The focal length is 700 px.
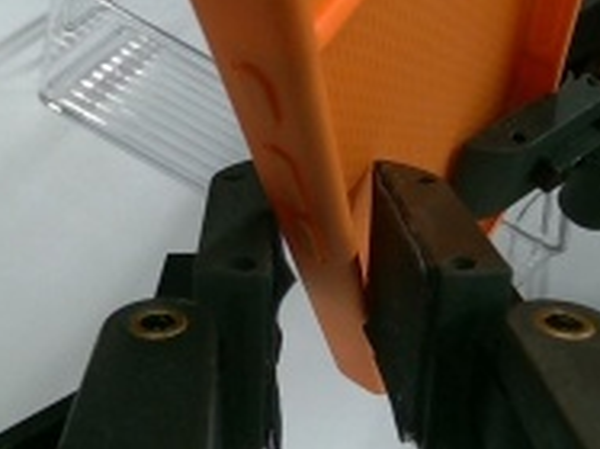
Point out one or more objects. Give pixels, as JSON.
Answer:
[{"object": "clear case", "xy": [129, 78]}]

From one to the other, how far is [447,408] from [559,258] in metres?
0.370

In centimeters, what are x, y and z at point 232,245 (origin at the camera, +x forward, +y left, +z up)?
(8.6, 0.8, -0.3)

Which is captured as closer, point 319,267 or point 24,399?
point 319,267

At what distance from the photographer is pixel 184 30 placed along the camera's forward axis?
1.421ft

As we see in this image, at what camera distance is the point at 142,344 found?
70 mm

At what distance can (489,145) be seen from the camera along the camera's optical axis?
14.3 cm

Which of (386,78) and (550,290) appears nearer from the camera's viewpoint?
(386,78)

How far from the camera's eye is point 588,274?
42.5cm

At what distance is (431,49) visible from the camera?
0.394 ft

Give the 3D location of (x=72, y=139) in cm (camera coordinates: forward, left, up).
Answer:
(34.0, 11.2, 4.2)

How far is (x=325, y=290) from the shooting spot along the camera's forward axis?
4.06 inches

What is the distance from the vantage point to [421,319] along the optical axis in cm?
8.1

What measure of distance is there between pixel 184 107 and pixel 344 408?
18.6cm

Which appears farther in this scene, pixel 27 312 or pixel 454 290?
pixel 27 312

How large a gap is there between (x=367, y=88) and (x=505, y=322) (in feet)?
0.150

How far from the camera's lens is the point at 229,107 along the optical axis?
398 mm
